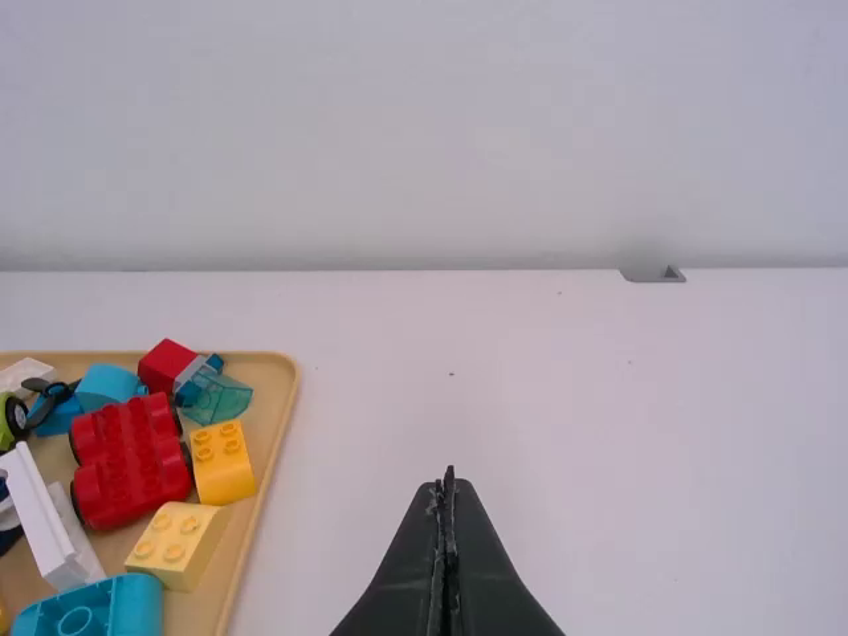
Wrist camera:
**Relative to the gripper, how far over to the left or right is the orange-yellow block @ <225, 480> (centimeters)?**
12.6 centimeters left to line up with the orange-yellow block @ <225, 480>.

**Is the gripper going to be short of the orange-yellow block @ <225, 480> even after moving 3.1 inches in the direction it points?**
yes

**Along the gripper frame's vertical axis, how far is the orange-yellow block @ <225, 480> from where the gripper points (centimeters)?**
The TCP, moving up or down in the gripper frame to center on the orange-yellow block @ <225, 480>, needs to go 14.8 centimeters down.

